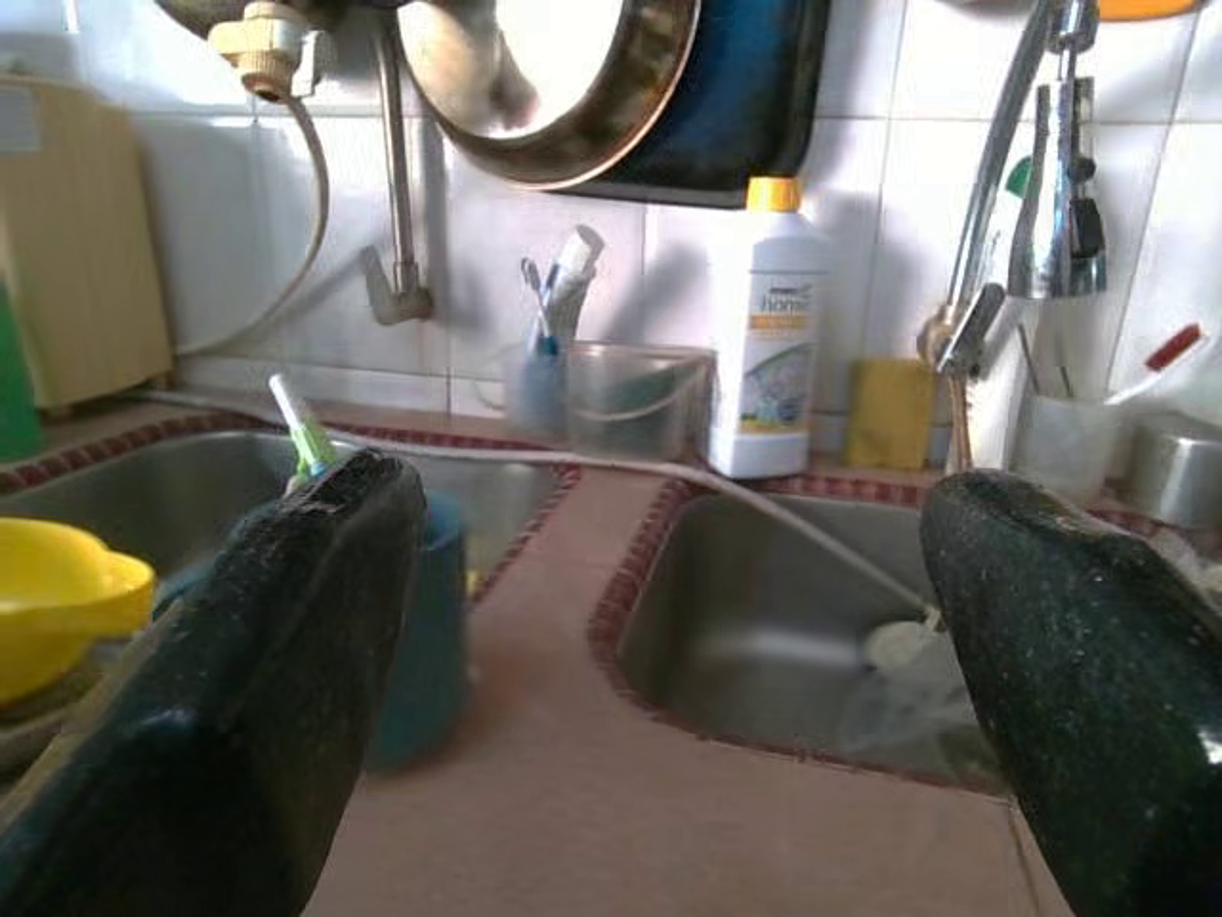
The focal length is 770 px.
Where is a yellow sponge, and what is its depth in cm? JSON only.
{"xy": [892, 390], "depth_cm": 62.5}
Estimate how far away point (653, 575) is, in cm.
49.9
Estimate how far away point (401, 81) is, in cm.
67.0
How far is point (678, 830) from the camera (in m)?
0.273
